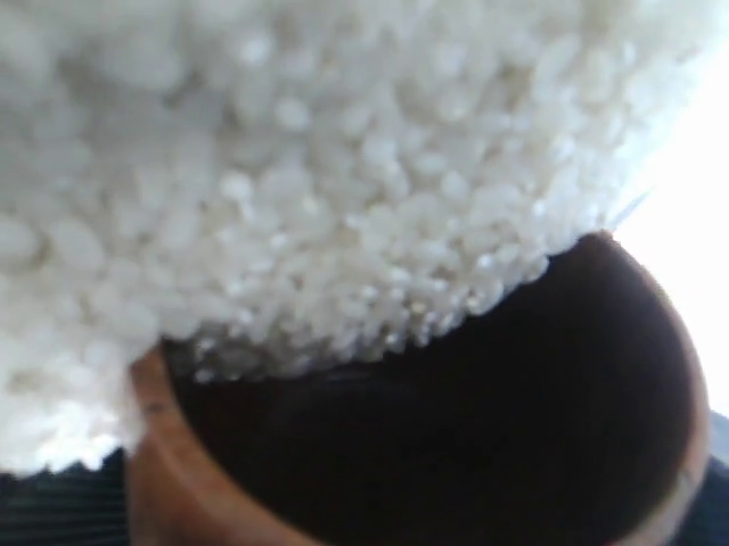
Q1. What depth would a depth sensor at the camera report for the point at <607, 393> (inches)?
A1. 4

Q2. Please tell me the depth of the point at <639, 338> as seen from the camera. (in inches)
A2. 4

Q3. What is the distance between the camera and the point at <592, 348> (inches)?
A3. 4

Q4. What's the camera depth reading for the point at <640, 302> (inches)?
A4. 4

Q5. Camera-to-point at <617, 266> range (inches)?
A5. 4

